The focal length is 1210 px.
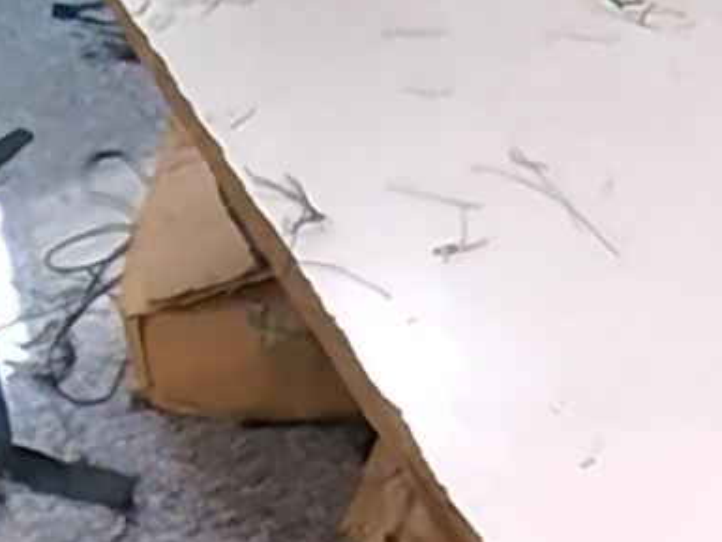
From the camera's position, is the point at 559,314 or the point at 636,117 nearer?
the point at 559,314

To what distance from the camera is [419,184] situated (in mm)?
449

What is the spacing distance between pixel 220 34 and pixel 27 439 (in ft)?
3.037

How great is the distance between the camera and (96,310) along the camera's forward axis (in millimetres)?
1482

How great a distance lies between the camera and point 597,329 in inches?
15.66

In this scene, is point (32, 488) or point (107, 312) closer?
point (32, 488)

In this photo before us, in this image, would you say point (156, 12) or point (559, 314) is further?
point (156, 12)

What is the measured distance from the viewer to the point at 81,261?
5.106 feet

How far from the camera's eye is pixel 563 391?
0.378m

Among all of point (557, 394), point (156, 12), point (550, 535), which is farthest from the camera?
point (156, 12)

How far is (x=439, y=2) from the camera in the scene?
0.548 meters

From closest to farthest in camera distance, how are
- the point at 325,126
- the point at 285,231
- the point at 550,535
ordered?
1. the point at 550,535
2. the point at 285,231
3. the point at 325,126

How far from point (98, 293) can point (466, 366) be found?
1181 mm

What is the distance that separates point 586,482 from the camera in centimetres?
35.7

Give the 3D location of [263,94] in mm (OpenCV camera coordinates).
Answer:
(-40, -72, 495)

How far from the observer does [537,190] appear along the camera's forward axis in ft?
1.488

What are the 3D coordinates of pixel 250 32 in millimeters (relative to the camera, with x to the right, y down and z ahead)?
(-48, -103, 526)

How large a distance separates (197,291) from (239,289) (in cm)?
4.2

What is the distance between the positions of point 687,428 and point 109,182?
1452mm

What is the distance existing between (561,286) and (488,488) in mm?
89

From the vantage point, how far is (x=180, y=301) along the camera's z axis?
1268 mm

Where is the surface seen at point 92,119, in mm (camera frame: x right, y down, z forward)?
(-390, -223, 1800)

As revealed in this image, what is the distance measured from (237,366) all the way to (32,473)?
244 millimetres
